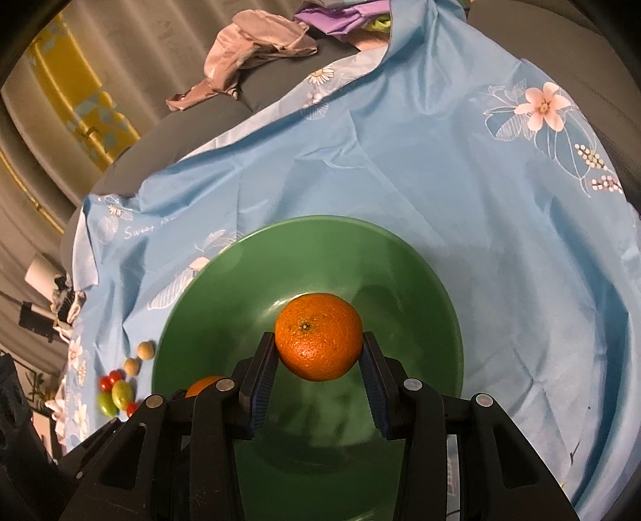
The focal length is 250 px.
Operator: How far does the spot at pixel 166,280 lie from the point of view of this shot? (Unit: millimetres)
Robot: 336 millimetres.
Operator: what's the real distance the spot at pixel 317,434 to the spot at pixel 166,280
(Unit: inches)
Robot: 12.5 inches.
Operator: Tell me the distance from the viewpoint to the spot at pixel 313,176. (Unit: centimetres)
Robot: 32.9 centimetres.
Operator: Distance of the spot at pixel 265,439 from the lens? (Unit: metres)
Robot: 0.165 metres.
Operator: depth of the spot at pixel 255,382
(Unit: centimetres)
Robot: 8.1 centimetres.
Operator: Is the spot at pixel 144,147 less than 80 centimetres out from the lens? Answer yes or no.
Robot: Yes.
